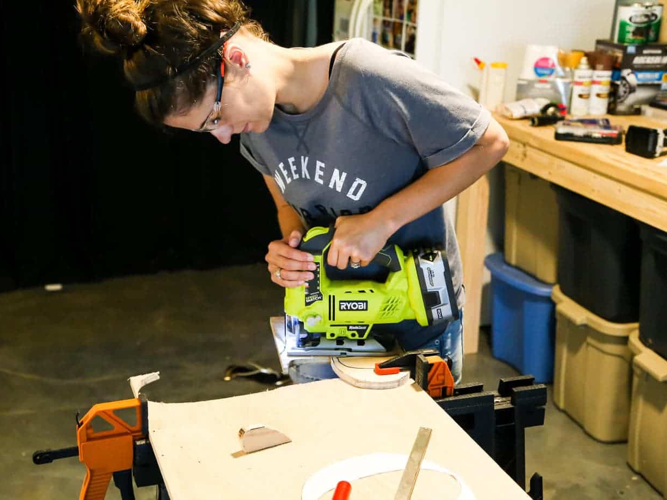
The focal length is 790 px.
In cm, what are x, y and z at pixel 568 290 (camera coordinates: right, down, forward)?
(75, 13, 253)

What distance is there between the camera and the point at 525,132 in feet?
8.23

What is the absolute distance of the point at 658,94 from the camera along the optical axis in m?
2.66

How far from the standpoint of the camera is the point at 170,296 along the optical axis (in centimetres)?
354

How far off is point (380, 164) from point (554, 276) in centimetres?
152

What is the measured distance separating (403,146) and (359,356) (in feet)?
1.20

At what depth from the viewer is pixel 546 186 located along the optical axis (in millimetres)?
2660

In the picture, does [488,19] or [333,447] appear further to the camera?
[488,19]

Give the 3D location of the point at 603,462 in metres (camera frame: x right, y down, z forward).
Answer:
(0.80, 0.63, 2.34)

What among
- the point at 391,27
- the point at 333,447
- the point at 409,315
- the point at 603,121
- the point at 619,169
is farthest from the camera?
the point at 391,27

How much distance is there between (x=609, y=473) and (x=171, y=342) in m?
1.67

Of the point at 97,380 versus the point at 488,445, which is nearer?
the point at 488,445

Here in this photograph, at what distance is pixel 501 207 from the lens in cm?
299

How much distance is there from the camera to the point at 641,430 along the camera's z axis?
2.24 m

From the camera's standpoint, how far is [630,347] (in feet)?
7.35

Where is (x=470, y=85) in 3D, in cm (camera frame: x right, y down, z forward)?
(49, -58, 281)

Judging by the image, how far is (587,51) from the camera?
2.82 m

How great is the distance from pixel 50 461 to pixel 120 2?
655 millimetres

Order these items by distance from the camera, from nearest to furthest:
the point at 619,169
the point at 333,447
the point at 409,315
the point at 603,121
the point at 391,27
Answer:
1. the point at 333,447
2. the point at 409,315
3. the point at 619,169
4. the point at 603,121
5. the point at 391,27

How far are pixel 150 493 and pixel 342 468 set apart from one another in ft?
4.46

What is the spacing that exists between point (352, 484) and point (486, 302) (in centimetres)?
221

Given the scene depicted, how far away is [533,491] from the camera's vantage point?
116 centimetres

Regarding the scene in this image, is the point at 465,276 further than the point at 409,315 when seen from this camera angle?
Yes
